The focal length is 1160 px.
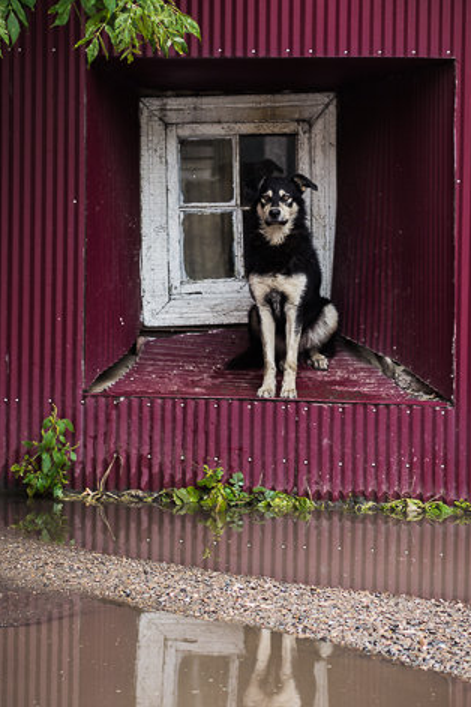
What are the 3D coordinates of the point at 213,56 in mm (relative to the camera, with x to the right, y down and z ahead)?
(-132, -1800, 6931)

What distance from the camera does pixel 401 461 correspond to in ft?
23.3

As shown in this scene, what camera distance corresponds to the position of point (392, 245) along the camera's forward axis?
25.9 ft

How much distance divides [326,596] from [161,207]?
4.30 m

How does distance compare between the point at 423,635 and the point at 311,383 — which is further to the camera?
the point at 311,383

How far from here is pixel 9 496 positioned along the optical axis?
23.7ft

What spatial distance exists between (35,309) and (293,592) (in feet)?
9.28

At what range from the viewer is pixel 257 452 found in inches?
282

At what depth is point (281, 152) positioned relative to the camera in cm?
877

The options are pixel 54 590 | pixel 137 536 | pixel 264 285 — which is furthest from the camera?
pixel 264 285

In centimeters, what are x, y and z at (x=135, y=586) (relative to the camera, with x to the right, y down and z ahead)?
(-45, 105, 528)

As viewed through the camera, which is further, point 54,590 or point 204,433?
point 204,433

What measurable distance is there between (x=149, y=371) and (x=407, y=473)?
1.97 metres

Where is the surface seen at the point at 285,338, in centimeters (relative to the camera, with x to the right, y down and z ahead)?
(35, -11, 810)

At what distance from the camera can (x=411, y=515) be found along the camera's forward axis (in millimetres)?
6917

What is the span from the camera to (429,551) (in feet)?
19.9

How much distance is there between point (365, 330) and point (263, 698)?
4.72 m

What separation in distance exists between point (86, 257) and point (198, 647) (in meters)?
3.25

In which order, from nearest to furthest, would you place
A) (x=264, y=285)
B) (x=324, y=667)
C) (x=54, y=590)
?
(x=324, y=667) → (x=54, y=590) → (x=264, y=285)

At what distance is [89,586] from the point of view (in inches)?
208

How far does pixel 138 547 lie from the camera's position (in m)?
6.07

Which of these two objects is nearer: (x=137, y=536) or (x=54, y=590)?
(x=54, y=590)

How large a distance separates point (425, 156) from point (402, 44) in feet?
2.52
